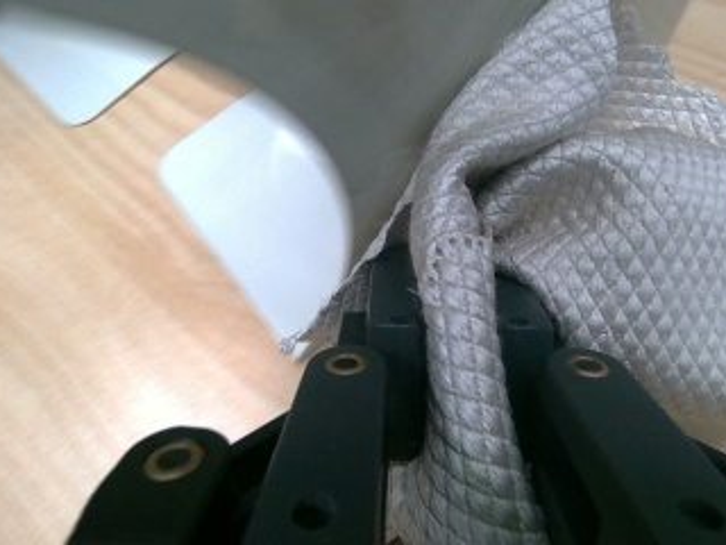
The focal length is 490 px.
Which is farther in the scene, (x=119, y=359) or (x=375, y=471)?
(x=119, y=359)

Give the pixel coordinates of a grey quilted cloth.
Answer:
(654,228)

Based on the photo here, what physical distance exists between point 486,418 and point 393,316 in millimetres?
22

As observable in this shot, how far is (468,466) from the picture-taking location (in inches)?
2.79

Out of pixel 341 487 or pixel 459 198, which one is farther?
pixel 459 198

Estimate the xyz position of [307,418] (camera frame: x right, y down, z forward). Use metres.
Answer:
(-0.007, 0.018, 0.062)

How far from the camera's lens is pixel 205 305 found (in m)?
0.146

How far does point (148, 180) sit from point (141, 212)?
0.012 m

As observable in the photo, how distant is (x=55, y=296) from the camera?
0.511 ft

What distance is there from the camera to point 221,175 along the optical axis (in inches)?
6.35

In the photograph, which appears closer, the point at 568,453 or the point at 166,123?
the point at 568,453

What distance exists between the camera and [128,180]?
16.7 centimetres

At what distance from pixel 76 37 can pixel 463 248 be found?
19.3 centimetres

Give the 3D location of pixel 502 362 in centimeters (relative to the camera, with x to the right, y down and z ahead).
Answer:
(2.2, 1.4, 7.6)

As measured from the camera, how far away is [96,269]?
157mm

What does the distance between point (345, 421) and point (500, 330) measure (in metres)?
0.030

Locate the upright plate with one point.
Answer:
[352,78]

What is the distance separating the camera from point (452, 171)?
0.089 meters

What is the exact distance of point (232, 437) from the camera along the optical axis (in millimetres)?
131
